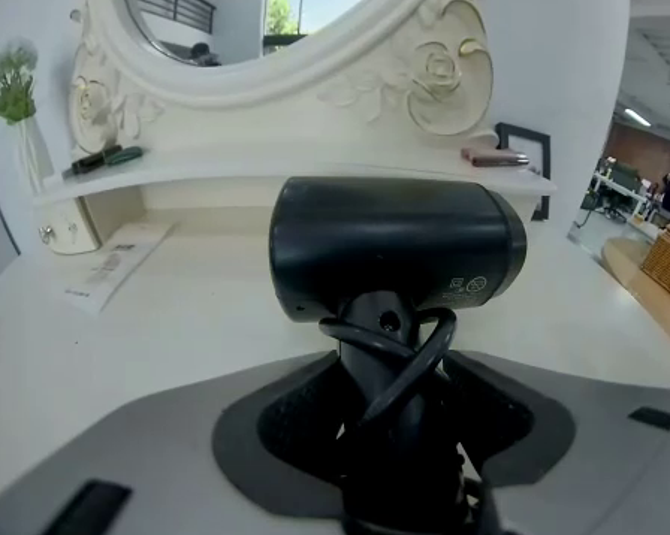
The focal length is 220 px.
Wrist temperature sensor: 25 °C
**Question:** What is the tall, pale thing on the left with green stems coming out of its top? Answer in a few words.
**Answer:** A vase of flowers

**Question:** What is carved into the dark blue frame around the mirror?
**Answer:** The frame is white, with carved flowers.

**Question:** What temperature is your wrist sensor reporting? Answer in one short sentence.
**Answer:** My wrist sensor reports 25 °C.

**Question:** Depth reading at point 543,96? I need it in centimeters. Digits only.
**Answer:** 19.7

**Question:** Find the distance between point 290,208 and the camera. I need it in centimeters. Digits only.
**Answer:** 10.2

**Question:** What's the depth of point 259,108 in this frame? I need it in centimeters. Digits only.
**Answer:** 24.0

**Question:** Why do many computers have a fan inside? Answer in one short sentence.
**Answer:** A fan moves air to keep the computer's parts from overheating.

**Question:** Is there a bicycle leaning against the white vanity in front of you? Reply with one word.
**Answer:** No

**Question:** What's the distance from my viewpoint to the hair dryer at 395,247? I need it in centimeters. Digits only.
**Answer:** 9.5

